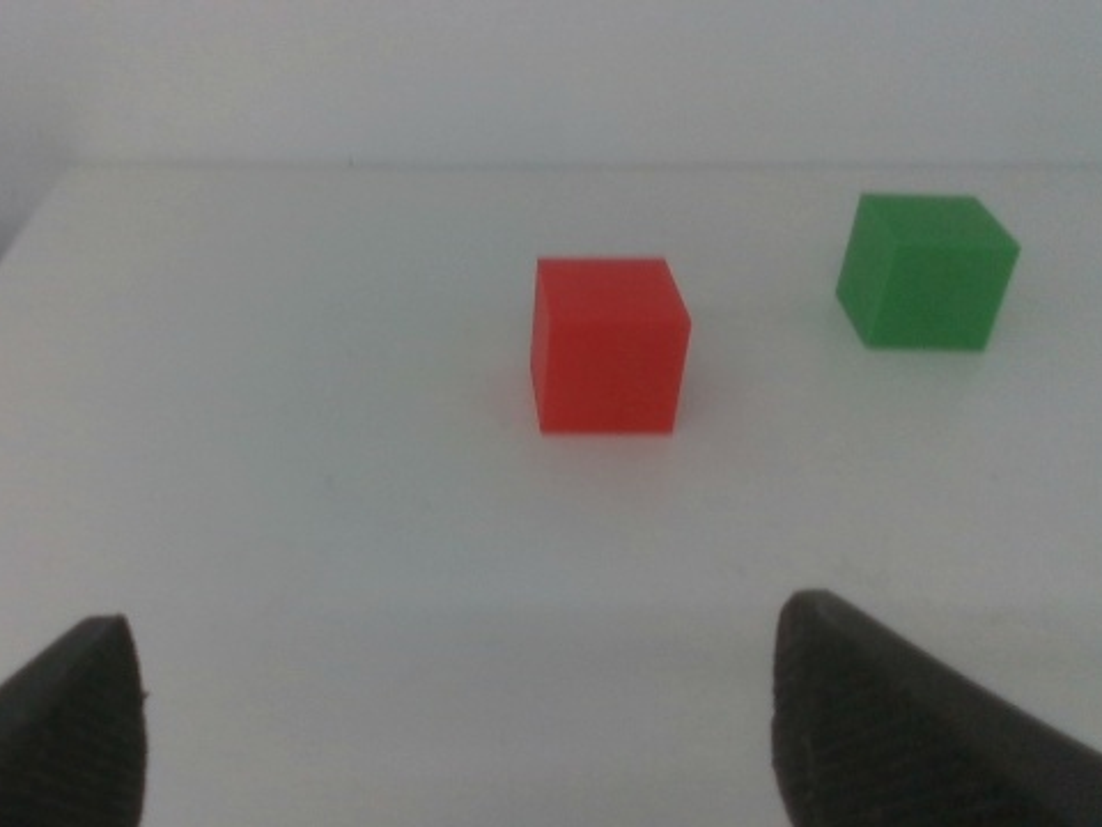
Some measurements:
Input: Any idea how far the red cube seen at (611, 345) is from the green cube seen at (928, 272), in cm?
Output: ~15.1 cm.
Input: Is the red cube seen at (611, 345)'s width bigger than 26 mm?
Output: Yes.
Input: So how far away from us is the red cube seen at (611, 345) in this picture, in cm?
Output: ~37.4 cm.
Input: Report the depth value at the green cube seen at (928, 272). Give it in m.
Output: ~0.427 m.
